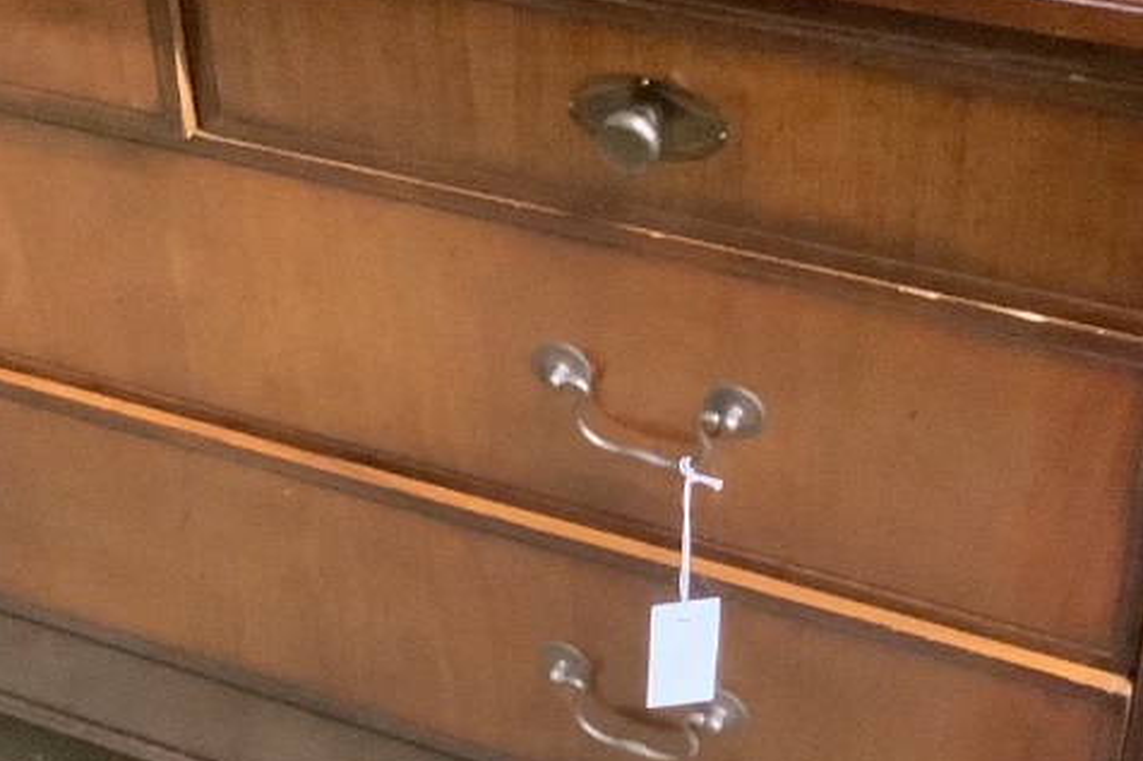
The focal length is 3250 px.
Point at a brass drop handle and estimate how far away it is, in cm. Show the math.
Pixel: (704, 423)
Opposite edges: (531, 373), (757, 435)
Apparent size = √((757 − 531)² + (435 − 373)²) = 234 px
Real size ≈ 12.3 cm
Distance from the camera = focal length × real size / apparent size = 3250 × 12.3 / 234 = 170.8 cm
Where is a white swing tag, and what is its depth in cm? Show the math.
Pixel: (685, 625)
Opposite edges: (680, 704), (690, 457)
Apparent size = √((690 − 680)² + (704 − 457)²) = 247 px
Real size ≈ 13.3 cm
Distance from the camera = focal length × real size / apparent size = 3250 × 13.3 / 247 = 175.0 cm
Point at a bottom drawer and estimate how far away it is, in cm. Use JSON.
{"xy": [390, 608], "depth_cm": 188.3}
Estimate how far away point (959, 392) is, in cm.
161.5
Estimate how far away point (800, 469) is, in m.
1.69
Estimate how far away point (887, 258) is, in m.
1.59
